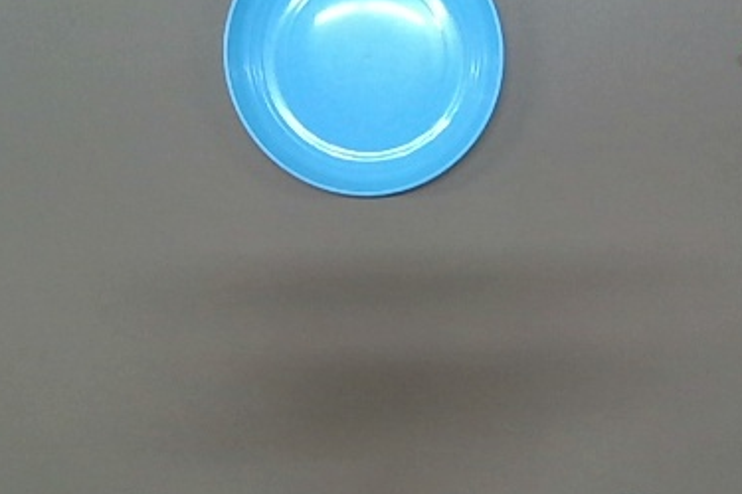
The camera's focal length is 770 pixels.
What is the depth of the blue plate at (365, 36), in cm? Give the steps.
Actual span ≈ 19.8 cm
Edges: (224, 53), (501, 53)
Span in pixels = 501 - 224 = 277 px
Distance from the camera = focal length × actual span / span in pixels = 770 × 19.8 / 277 = 55.0 cm
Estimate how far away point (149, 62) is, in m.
0.565
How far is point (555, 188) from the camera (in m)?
0.585
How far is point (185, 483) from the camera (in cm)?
62.4
